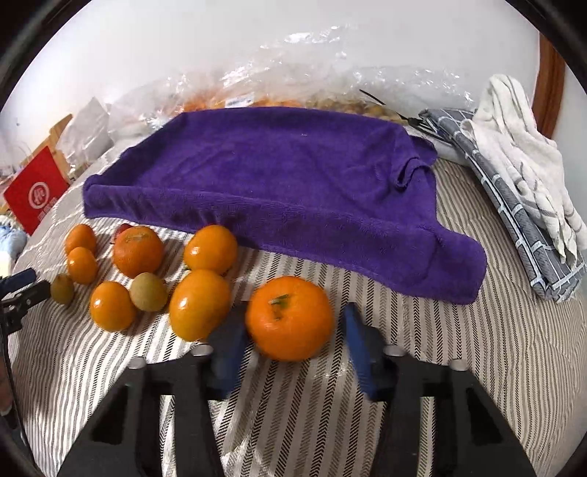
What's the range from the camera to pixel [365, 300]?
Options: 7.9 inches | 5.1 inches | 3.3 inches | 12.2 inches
5.1 inches
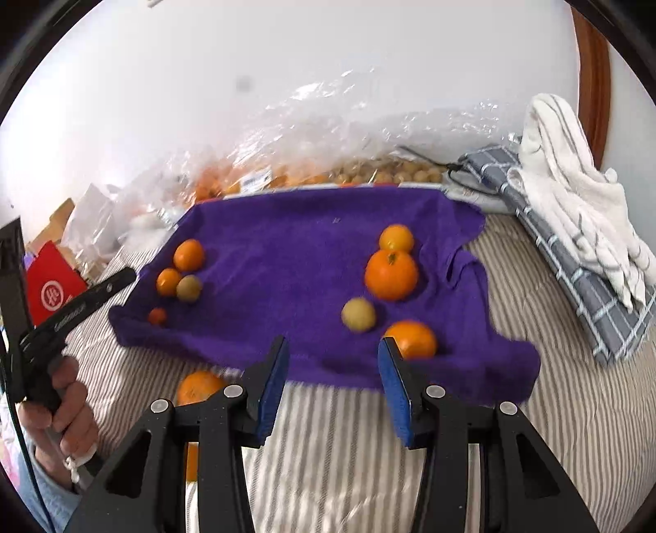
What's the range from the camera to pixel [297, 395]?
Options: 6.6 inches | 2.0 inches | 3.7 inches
6.6 inches
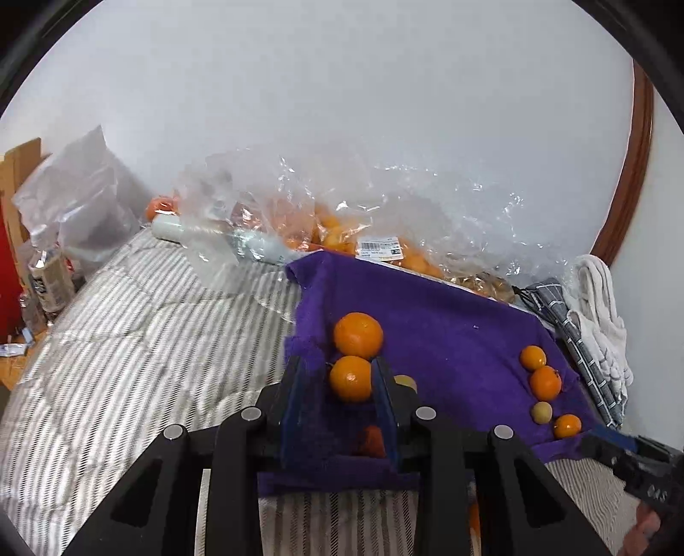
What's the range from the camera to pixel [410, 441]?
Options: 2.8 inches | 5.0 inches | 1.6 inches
2.8 inches
